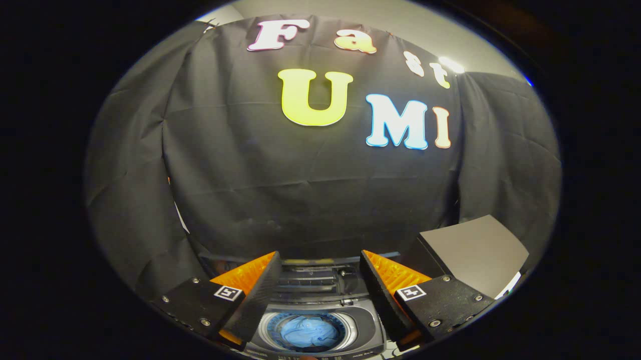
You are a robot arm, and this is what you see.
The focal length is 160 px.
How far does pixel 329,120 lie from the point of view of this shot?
The depth is 26.1 inches.
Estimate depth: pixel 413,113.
The camera is 27.5 inches from pixel 413,113.
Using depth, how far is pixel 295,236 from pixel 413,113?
Roughly 38.4 inches.
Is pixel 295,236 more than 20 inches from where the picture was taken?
yes
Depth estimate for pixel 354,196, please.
31.7 inches.
